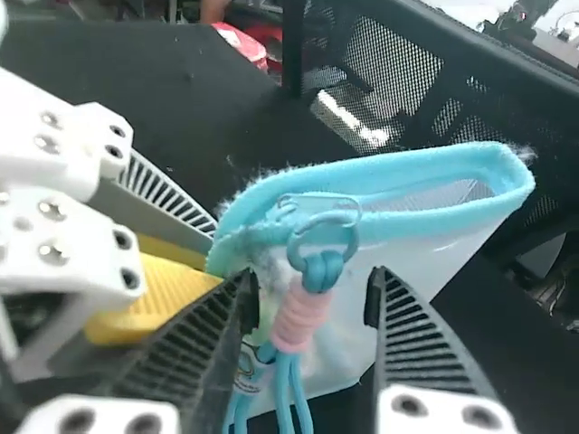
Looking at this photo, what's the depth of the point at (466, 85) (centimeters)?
Its depth is about 43.4 centimeters.
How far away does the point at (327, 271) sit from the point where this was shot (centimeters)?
Around 14.4 centimeters.
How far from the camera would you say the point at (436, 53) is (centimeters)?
43.8 centimeters from the camera.
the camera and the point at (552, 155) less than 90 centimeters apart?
yep
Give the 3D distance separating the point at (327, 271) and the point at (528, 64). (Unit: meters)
About 0.341 meters apart.
